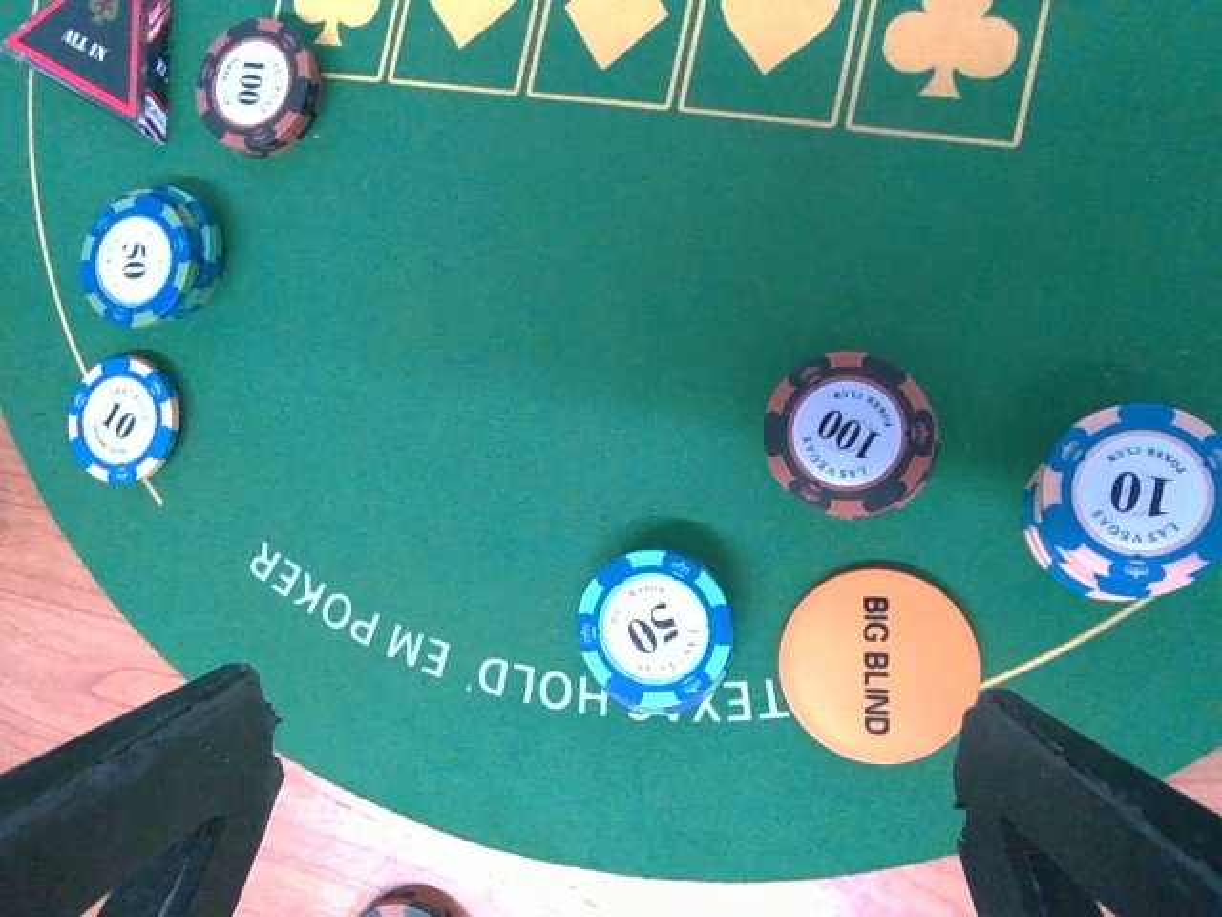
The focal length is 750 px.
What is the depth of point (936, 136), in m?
0.191
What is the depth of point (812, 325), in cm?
19.7
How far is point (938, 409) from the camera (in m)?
0.189
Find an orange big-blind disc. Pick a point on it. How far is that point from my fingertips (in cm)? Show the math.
Where the fingertips would meet: pixel (619, 722), depth ~ 9.5 cm
Orange big-blind disc: pixel (881, 654), depth ~ 18.7 cm
Ahead = object depth - fingertip depth = 18.7 - 9.5 = 9.2 cm
Right of the fingertips ~ 6.7 cm
Down from the fingertips ~ 1.6 cm
Straight-line distance = sqrt(ahead**2 + right**2 + down**2) = sqrt(9.2**2 + 6.7**2 + 1.6**2) = 11.5 cm
